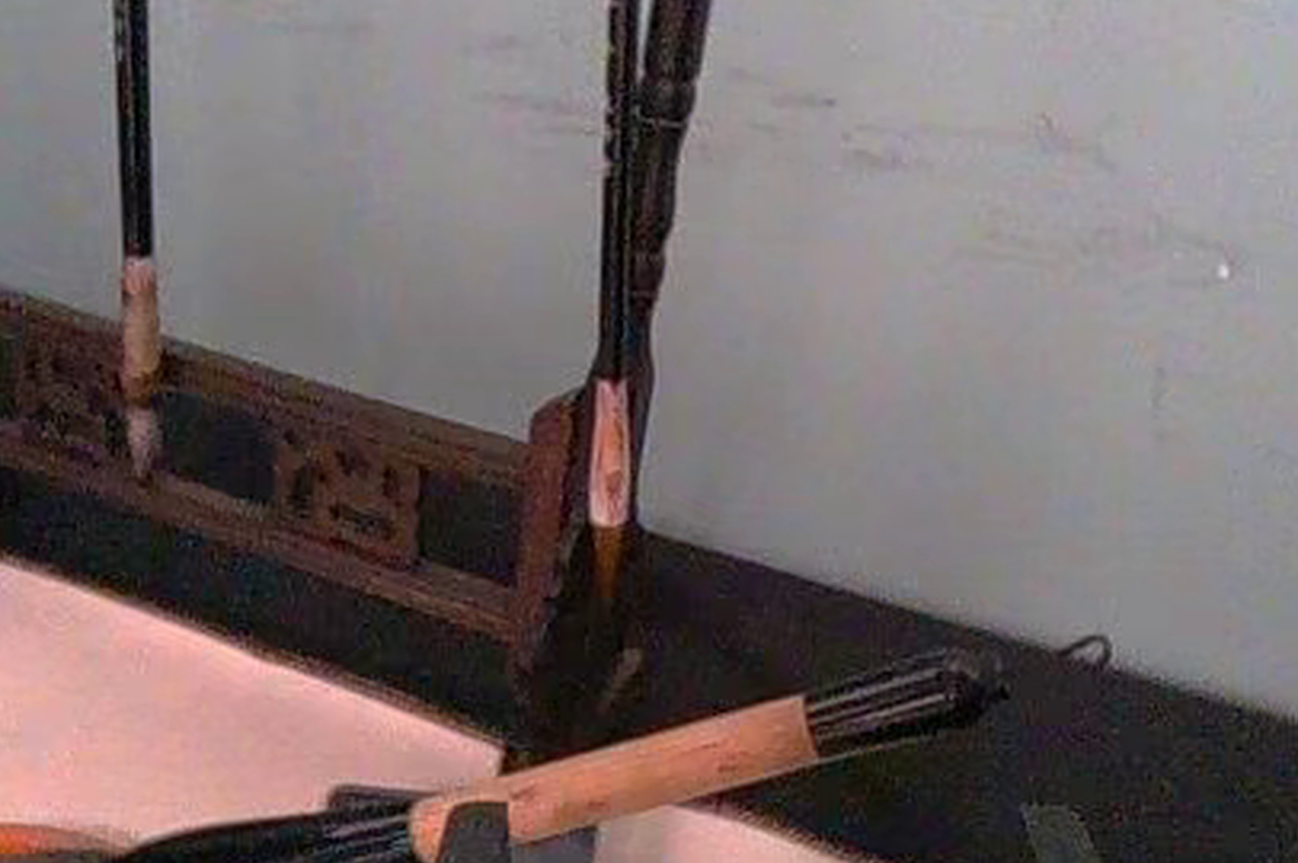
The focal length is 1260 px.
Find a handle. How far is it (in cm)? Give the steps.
Location: (938, 691)
Edge pixels: (415, 841), (999, 674)
Apparent size = sqrt((999 - 415)**2 + (841 - 674)**2) = 607 px
Actual size ~ 11.6 cm
Depth = focal length * actual size / apparent size = 1260 * 11.6 / 607 = 24.1 cm
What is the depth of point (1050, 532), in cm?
46.6
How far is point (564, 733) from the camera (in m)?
0.345
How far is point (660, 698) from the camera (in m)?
0.412
